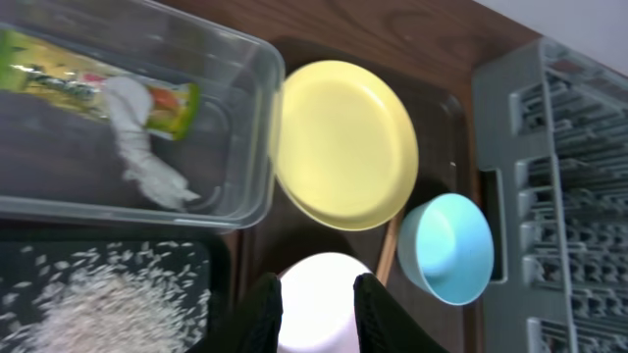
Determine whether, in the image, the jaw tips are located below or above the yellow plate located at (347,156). Below
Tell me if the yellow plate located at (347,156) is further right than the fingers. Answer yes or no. Yes
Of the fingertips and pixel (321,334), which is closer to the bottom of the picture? Pixel (321,334)
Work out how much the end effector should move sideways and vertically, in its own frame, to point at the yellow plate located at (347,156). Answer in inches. 1.4 in to the right and 2.5 in down
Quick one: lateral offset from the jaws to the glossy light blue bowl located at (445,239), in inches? 6.4 in to the right
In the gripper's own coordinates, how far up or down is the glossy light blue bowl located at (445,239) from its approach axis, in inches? 6.8 in down
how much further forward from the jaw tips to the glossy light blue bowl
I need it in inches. 10.0 in
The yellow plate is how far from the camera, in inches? 14.2 in
